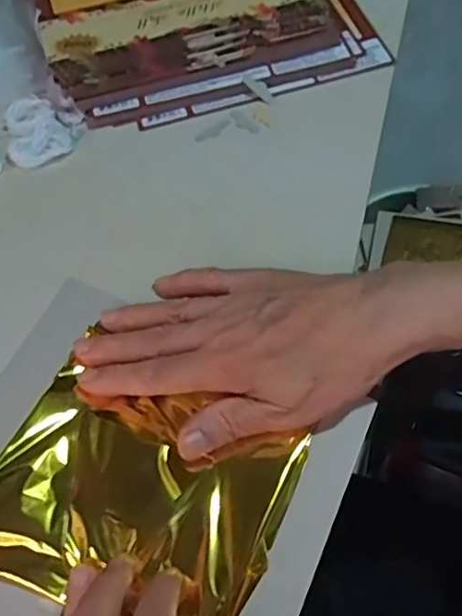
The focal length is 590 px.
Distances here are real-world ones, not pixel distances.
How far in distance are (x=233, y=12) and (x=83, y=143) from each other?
0.137 metres

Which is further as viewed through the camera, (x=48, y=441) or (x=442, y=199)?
(x=442, y=199)

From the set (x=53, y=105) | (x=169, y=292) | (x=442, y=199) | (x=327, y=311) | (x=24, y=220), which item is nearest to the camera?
(x=327, y=311)

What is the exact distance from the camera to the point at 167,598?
24.0 cm

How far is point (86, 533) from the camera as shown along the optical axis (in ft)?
0.928

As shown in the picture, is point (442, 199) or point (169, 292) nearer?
point (169, 292)

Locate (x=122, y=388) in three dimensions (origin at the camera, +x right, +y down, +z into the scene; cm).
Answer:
(-5.6, 4.2, 30.7)

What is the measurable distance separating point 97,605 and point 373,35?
0.411 meters

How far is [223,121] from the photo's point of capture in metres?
0.409

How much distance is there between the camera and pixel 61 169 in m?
0.400

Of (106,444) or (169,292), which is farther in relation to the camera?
(169,292)

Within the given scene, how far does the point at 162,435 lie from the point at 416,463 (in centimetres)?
37.2

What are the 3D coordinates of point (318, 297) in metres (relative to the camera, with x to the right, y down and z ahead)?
(0.043, -0.005, 0.284)

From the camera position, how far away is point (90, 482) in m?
0.295

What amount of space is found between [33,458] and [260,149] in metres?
0.240

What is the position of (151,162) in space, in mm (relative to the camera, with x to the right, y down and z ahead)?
(-53, -97, 402)

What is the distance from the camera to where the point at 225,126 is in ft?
1.329

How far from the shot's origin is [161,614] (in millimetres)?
230

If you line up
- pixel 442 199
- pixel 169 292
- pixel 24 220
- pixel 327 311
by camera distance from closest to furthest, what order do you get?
pixel 327 311 → pixel 169 292 → pixel 24 220 → pixel 442 199

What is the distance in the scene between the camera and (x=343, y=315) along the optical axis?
0.274 metres

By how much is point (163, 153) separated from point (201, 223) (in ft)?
0.184

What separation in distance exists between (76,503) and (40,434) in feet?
0.129

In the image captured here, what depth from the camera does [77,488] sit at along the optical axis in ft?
0.957
